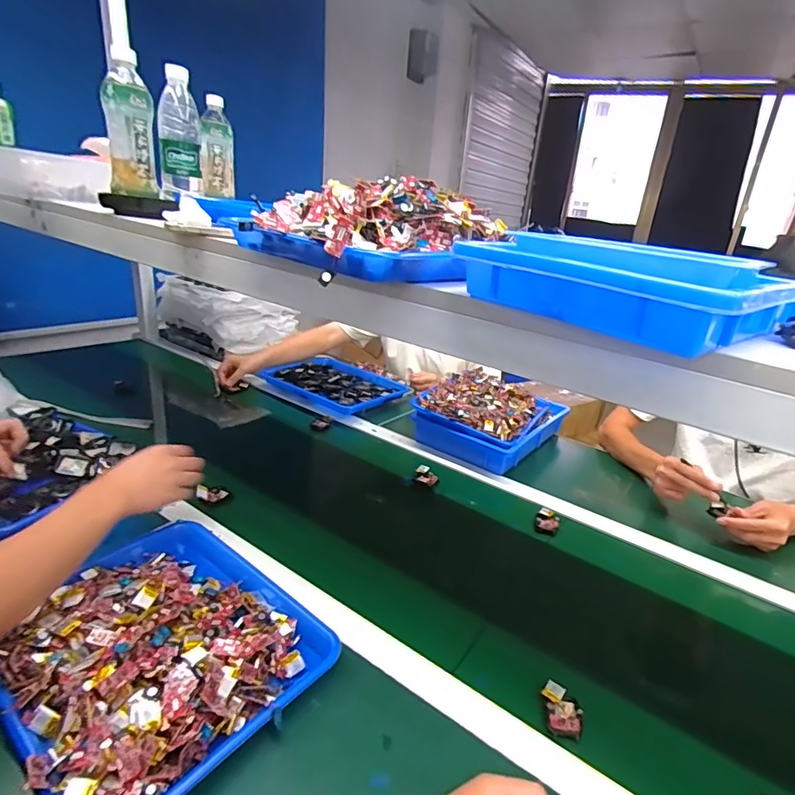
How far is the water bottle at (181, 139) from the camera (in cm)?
80.2
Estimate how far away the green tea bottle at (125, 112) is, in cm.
71.3
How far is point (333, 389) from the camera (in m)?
1.26
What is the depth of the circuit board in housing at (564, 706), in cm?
50.8
